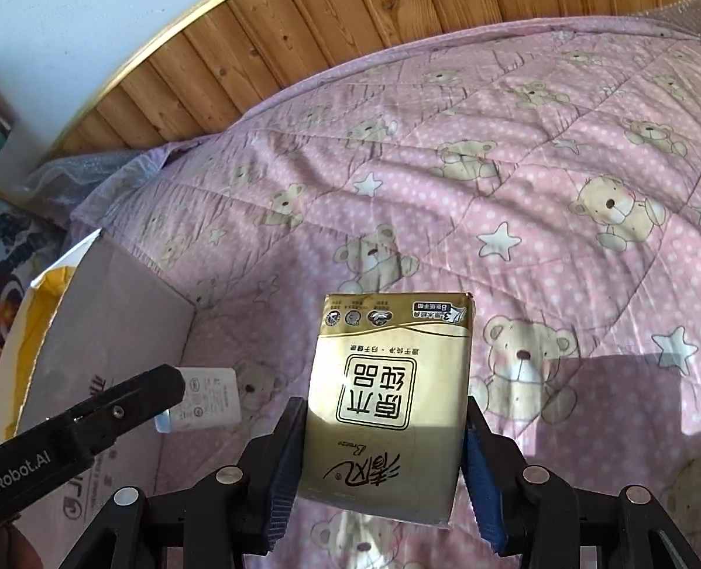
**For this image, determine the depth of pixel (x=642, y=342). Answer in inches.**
It's 5.5 inches away.

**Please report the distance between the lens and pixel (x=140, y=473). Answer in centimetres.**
Around 20.8 centimetres.

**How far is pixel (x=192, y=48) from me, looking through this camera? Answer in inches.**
The camera is 18.2 inches from pixel (x=192, y=48).

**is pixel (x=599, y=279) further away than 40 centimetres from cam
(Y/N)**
N

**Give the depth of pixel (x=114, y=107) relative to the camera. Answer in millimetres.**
The depth is 545 millimetres.

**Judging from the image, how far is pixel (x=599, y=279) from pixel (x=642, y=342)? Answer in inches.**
~1.8 inches

